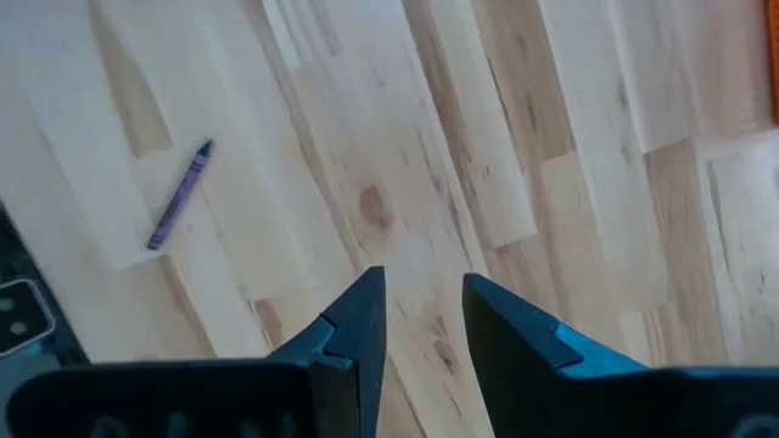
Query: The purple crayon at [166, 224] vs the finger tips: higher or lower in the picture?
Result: Higher
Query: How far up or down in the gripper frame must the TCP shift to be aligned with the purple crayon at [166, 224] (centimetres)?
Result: Down: 4.8 cm
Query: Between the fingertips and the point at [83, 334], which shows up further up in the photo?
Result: The fingertips
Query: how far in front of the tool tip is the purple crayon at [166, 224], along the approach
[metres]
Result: Around 0.170 m
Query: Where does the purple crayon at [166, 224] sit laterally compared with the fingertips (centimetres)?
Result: Left: 17.8 cm
